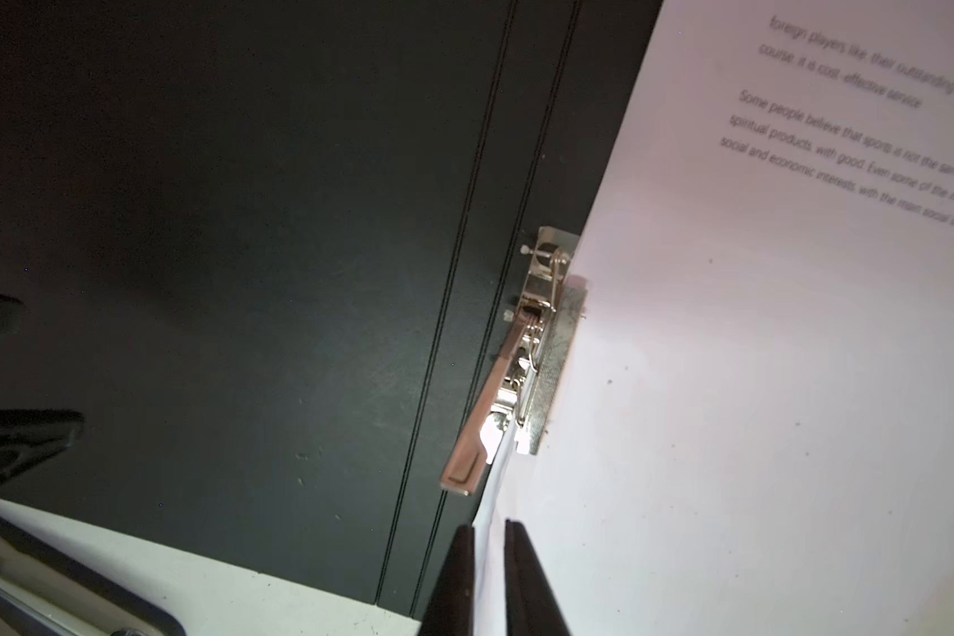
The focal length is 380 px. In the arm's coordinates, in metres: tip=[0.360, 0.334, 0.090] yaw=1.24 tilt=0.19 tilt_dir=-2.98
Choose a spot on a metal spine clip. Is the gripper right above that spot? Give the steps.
Metal spine clip: at (507, 418)
Going straight down, the gripper lands at: (498, 403)
Error right in the image ~ 0.004 m
Error up in the image ~ -0.007 m
Image right, in the arm's axes = (cos(yaw), sin(yaw)) = (cos(1.24), sin(1.24)) = (0.325, 0.946)
Image up, in the arm's axes = (-sin(yaw), cos(yaw)) = (-0.946, 0.325)
Move = error right * image right + error up * image up = 0.004 * (0.325, 0.946) + (-0.007) * (-0.946, 0.325) = (0.008, 0.002) m
New position = tip + move = (0.360, 0.334) + (0.008, 0.002) = (0.368, 0.336) m
Length of the move = sqrt(0.008**2 + 0.002**2) = 0.008 m
Lined up (within 0.02 m)? 0.008 < 0.02, so yes
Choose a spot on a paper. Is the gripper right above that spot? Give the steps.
Paper: at (791, 455)
Going straight down, the gripper lands at: (498, 403)
Error right in the image ~ 0.127 m
Error up in the image ~ -0.020 m
Image right, in the arm's axes = (cos(yaw), sin(yaw)) = (cos(1.24), sin(1.24)) = (0.325, 0.946)
Image up, in the arm's axes = (-sin(yaw), cos(yaw)) = (-0.946, 0.325)
Move = error right * image right + error up * image up = 0.127 * (0.325, 0.946) + (-0.020) * (-0.946, 0.325) = (0.060, 0.114) m
New position = tip + move = (0.360, 0.334) + (0.060, 0.114) = (0.420, 0.448) m
Length of the move = sqrt(0.060**2 + 0.114**2) = 0.129 m
Lined up (within 0.02 m)? 0.129 >= 0.02, so no
